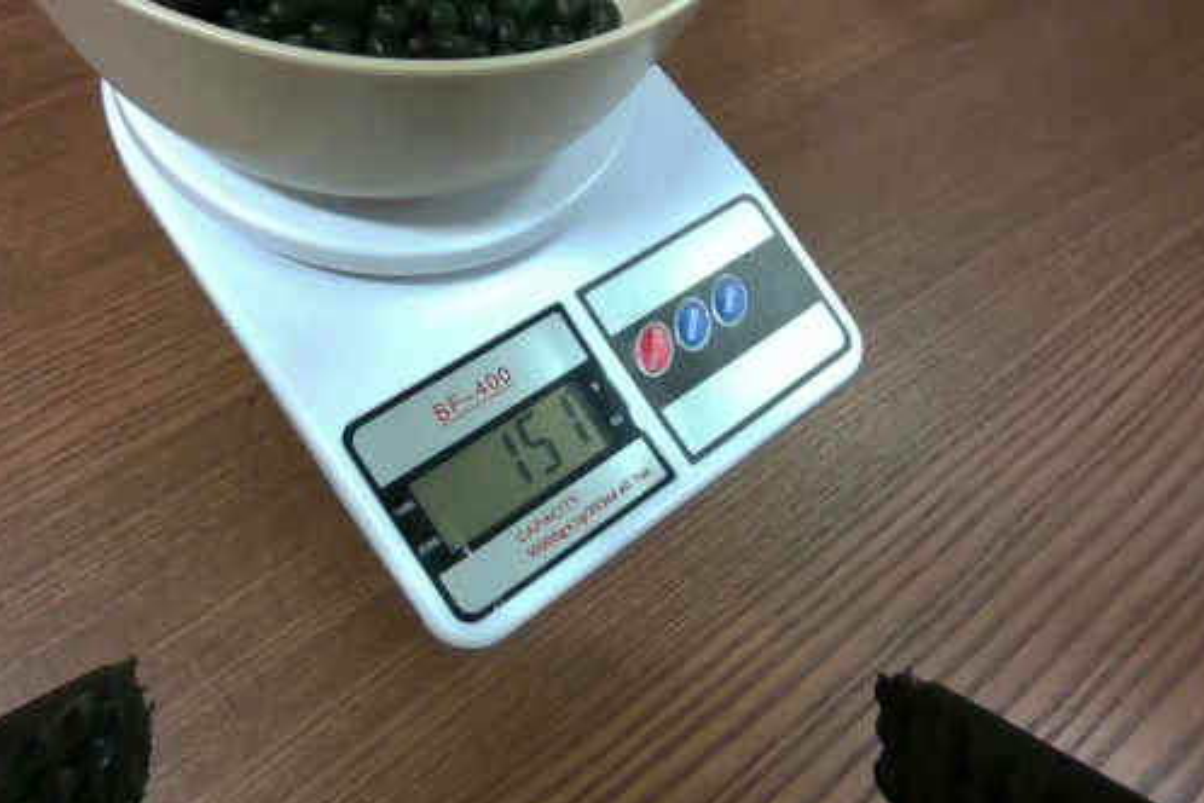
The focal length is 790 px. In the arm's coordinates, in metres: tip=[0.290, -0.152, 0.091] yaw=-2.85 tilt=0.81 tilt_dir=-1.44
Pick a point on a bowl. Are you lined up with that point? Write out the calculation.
Bowl: pixel (361, 110)
Spot straight below the gripper: (459, 716)
Gap right in the image ≈ -0.028 m
Gap up in the image ≈ 0.096 m
Image right, in the arm's axes = (cos(yaw), sin(yaw)) = (cos(-2.85), sin(-2.85)) = (-0.958, -0.287)
Image up, in the arm's axes = (-sin(yaw), cos(yaw)) = (0.287, -0.958)
Move = gap right · image right + gap up · image up = -0.028 · (-0.958, -0.287) + 0.096 · (0.287, -0.958) = (0.054, -0.084) m
Goal = tip + move = (0.290, -0.152) + (0.054, -0.084) = (0.344, -0.236) m
Distance to move = √(0.054² + (-0.084)²) = 0.100 m
Lined up (within 0.02 m)? 0.100 ≥ 0.02, so no
